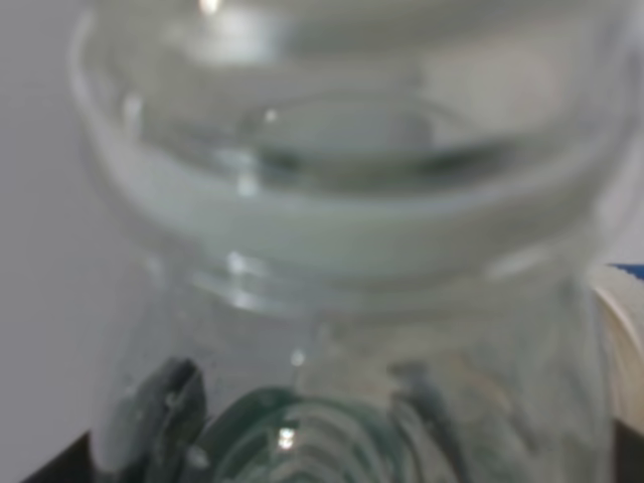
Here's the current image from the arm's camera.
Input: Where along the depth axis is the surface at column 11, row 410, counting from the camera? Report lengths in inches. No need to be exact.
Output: I'd say 10 inches.
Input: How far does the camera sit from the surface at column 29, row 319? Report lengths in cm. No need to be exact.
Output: The surface at column 29, row 319 sits about 27 centimetres away.
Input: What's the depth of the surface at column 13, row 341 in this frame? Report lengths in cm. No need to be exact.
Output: Roughly 27 centimetres.
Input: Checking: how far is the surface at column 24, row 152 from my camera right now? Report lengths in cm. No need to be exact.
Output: About 29 centimetres.
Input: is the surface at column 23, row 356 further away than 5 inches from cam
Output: yep
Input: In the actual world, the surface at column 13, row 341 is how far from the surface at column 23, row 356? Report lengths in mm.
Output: The distance is about 8 millimetres.
